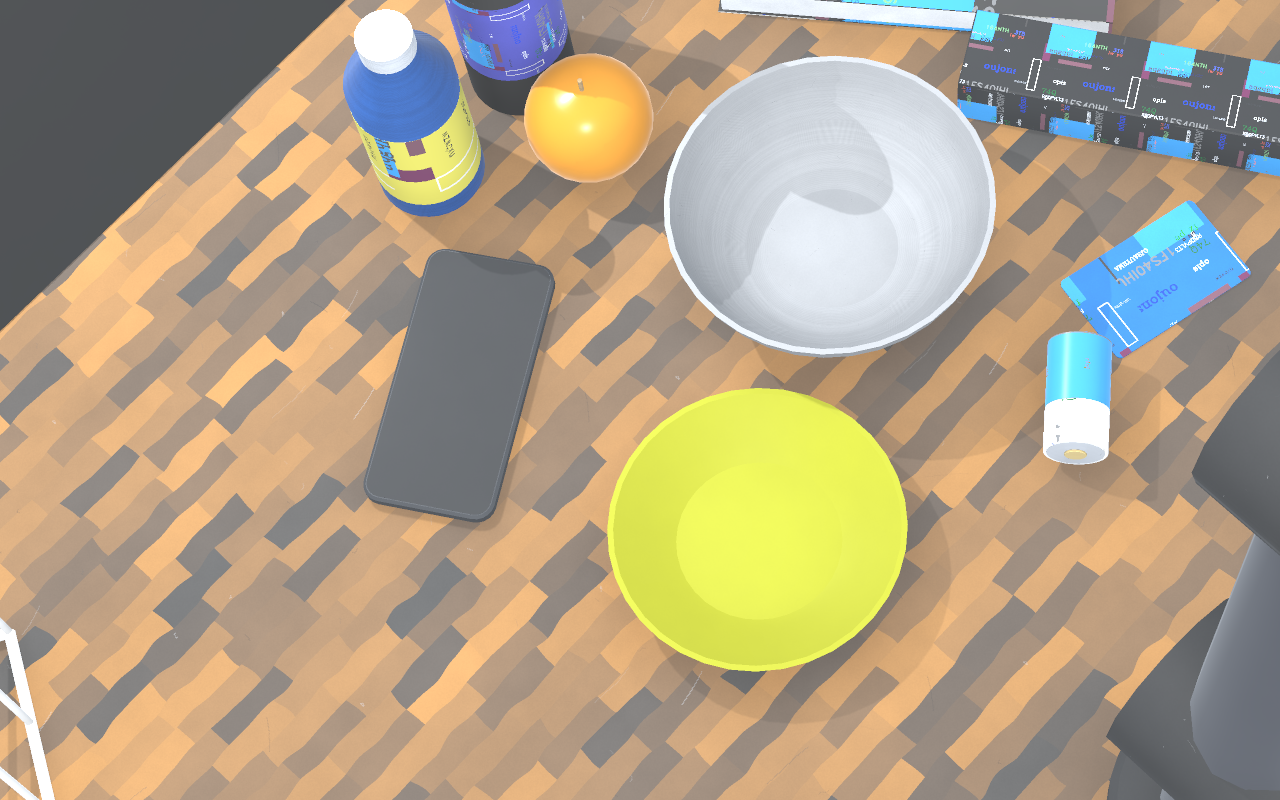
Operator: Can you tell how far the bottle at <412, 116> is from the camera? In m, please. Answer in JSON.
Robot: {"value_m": 1.44}
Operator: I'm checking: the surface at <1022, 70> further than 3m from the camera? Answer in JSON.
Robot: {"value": false}
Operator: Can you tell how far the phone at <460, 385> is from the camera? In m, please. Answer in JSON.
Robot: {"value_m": 1.49}
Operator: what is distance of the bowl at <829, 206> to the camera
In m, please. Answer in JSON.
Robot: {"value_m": 1.52}
